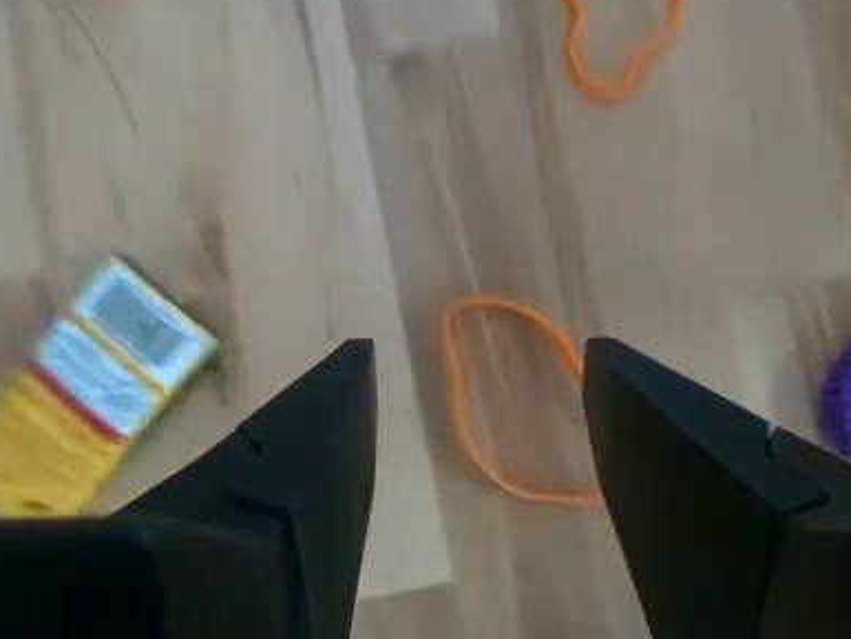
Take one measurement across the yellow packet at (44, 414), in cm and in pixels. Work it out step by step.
Actual size ≈ 3.5 cm
Edges: (7, 383), (112, 471)
Size in the image = √((112 - 7)² + (471 - 383)²) = 137 px
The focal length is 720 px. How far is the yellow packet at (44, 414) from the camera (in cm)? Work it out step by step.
Distance from the camera = focal length · actual size / size in the image = 720 · 3.5 / 137 = 18.4 cm
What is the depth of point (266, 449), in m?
0.069
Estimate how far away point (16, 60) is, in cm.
20.2
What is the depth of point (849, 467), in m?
0.066
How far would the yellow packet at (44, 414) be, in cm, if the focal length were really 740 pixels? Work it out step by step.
Distance from the camera = focal length · actual size / size in the image = 740 · 3.5 / 137 = 18.9 cm
